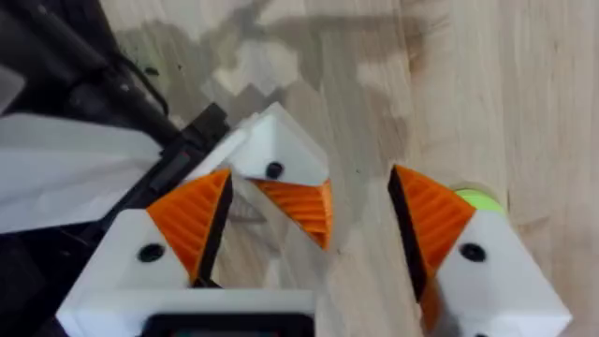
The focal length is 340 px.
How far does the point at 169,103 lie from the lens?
1.221 feet

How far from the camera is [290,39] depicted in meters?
0.348

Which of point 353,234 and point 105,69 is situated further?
point 353,234

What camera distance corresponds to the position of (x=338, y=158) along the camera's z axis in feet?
1.283

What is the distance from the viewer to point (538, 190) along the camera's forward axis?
40.0 centimetres

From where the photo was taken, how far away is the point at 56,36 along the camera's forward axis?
0.589ft

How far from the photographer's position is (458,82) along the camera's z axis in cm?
36.1

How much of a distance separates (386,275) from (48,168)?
39.7 centimetres

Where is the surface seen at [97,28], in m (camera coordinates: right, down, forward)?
(-0.204, -0.134, 0.339)

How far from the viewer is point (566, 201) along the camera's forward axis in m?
0.405

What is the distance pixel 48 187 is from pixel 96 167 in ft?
0.066

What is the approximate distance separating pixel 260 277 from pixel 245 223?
0.265ft

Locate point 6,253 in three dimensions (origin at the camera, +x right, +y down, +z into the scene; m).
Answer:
(-1.287, 0.389, 1.479)

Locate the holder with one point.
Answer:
(477, 198)

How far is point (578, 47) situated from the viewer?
0.348 metres

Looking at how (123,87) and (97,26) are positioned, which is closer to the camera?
(123,87)

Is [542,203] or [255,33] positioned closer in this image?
[255,33]

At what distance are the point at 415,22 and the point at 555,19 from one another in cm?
13.9
